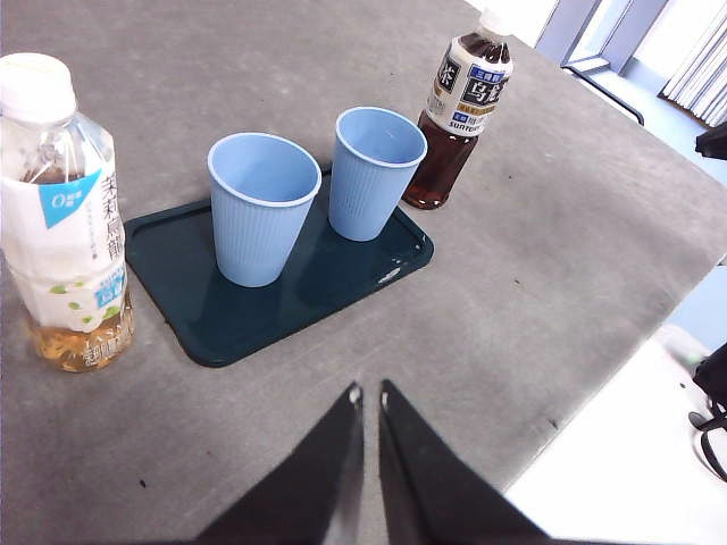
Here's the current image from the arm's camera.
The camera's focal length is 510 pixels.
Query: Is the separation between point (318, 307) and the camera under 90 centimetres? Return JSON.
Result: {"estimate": true}
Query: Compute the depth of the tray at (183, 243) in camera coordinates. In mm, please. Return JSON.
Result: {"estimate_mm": 454}
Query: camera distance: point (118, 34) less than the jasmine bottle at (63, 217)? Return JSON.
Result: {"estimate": false}
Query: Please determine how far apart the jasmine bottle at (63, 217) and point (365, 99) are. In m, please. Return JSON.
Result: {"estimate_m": 0.511}
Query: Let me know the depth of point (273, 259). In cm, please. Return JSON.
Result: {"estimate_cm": 41.9}
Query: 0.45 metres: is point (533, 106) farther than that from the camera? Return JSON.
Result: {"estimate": true}
